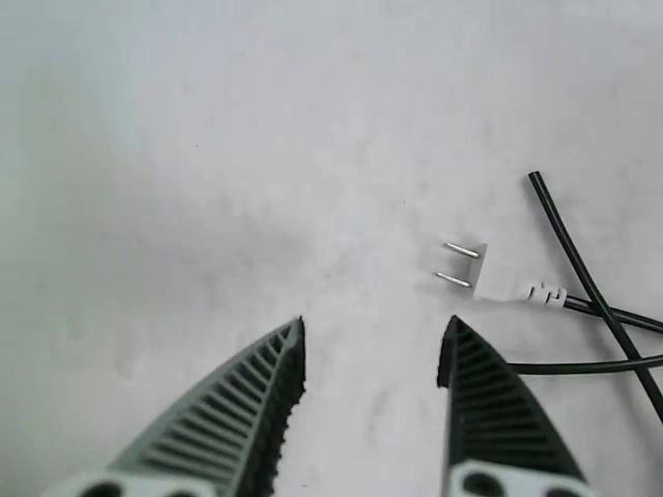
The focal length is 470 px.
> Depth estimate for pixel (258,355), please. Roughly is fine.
0.11 metres.
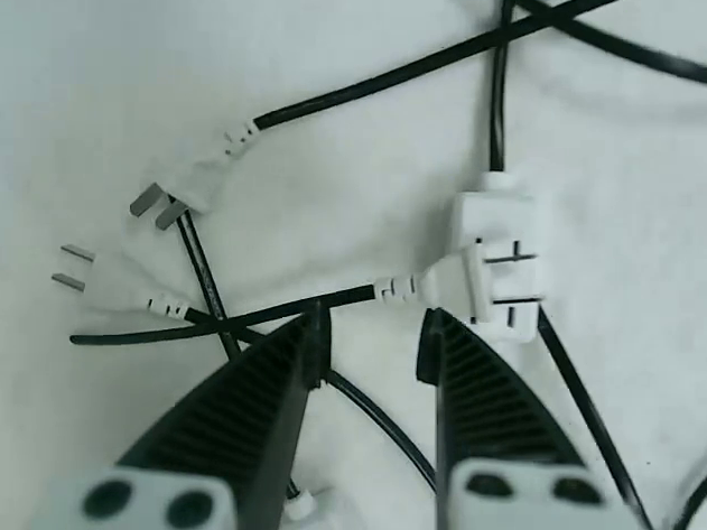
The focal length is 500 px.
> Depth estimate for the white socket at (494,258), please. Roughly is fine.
0.16 metres.
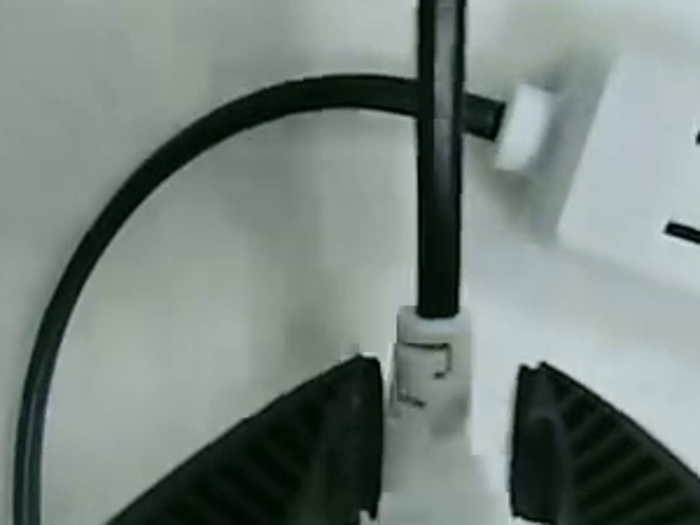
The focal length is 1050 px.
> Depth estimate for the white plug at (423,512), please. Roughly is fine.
0.13 metres.
